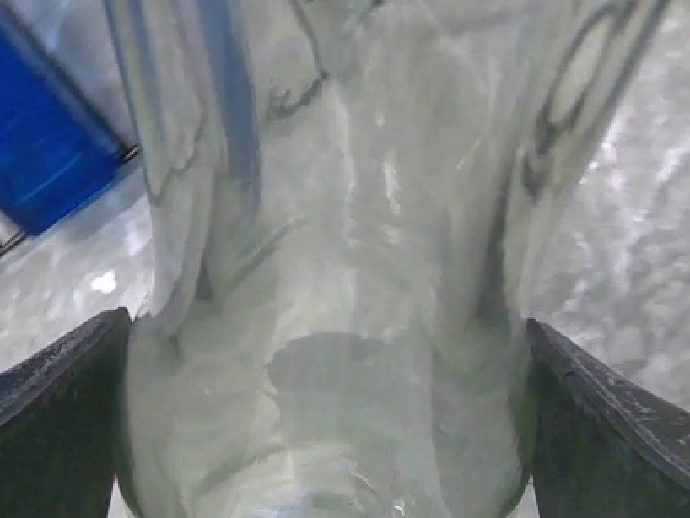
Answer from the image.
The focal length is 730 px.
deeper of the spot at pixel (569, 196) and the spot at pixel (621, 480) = spot at pixel (569, 196)
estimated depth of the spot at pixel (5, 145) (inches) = 14
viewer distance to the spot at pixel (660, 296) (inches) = 14
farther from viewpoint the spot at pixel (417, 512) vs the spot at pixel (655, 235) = spot at pixel (655, 235)
